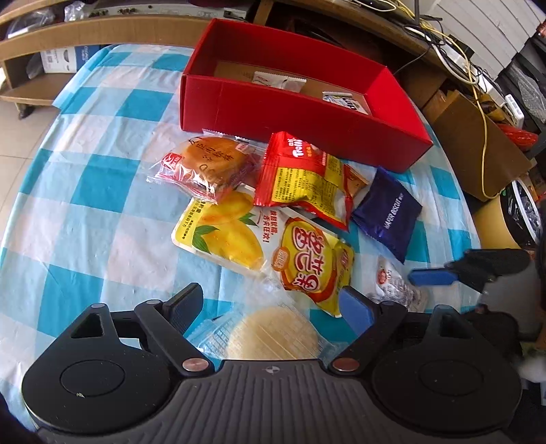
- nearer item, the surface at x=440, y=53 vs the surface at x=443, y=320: the surface at x=443, y=320
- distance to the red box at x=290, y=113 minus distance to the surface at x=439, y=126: -21.8 cm
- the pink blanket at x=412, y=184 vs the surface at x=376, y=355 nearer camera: not in frame
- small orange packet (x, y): x=355, y=183
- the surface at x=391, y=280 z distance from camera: 23.6 cm
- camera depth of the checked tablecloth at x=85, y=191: 18.1 cm
